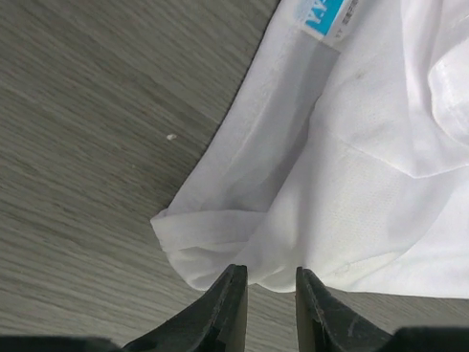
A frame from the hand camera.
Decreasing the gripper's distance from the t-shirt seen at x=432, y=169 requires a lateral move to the right.
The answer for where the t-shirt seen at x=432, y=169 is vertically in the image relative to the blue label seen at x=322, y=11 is down.
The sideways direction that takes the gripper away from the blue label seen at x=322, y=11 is left.
